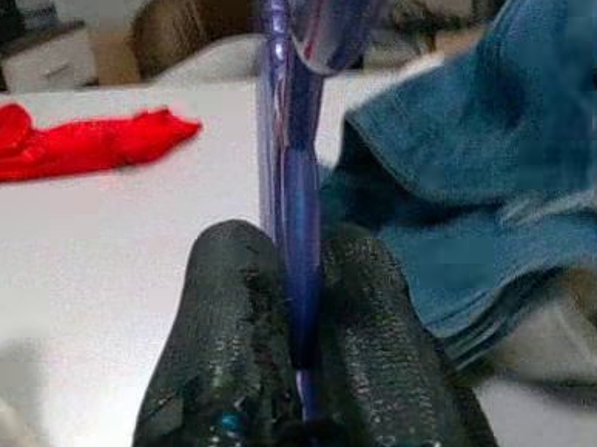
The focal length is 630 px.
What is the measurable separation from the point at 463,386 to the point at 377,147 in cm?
29.3

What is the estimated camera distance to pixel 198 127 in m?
0.725

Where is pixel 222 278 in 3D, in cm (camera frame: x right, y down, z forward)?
(-0.9, 0.6, 7.4)

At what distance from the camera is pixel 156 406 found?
0.201 ft

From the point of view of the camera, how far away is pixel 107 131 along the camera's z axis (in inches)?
26.58

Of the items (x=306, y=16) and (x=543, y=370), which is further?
(x=543, y=370)

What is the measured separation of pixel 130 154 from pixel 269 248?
60.2cm

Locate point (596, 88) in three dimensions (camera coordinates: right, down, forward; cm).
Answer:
(14.2, -6.5, 31.5)

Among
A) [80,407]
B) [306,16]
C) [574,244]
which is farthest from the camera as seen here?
[80,407]

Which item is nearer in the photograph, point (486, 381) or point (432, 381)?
point (432, 381)

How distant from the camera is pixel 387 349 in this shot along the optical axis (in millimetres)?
67

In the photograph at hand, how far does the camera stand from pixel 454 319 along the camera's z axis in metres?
0.272

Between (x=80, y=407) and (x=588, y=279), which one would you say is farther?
(x=80, y=407)

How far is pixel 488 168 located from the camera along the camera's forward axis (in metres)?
0.330

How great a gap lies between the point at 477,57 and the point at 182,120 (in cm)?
43.2

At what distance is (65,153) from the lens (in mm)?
661

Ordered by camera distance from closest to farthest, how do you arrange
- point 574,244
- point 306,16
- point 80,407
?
1. point 306,16
2. point 574,244
3. point 80,407

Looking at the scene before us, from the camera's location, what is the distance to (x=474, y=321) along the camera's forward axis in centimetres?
27.4

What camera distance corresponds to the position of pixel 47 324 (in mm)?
417

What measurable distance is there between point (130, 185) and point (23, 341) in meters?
0.248

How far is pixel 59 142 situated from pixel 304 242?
660 mm

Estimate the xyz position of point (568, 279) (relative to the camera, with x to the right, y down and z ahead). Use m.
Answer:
(0.110, 0.023, 0.271)
